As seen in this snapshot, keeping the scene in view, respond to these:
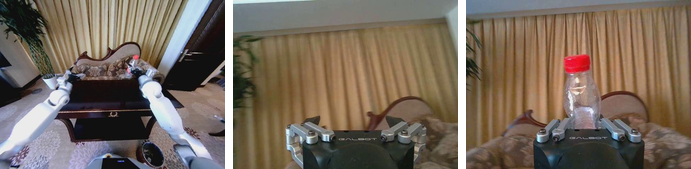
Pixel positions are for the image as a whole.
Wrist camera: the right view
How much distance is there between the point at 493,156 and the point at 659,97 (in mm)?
2250

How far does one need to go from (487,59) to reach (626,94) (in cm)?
220.5

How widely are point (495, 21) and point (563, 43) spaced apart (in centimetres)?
121.2

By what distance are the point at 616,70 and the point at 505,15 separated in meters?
1.98

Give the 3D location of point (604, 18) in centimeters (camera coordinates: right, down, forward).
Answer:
(44.3, -107.1, 219.2)

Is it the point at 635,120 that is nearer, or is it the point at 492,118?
the point at 635,120

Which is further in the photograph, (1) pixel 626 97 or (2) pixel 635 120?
(1) pixel 626 97

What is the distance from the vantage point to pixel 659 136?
3.684 ft

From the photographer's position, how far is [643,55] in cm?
212.1

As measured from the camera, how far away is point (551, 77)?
2190 millimetres

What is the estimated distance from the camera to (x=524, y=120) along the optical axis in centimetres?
161.6

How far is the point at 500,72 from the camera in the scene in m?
2.23

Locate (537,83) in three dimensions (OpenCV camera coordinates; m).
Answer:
(-0.629, -0.029, 2.197)

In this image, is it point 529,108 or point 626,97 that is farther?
point 529,108

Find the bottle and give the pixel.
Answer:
[581, 96]

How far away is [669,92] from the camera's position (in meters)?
2.03

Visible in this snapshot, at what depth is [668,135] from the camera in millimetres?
1096

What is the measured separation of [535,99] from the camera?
2.20 m
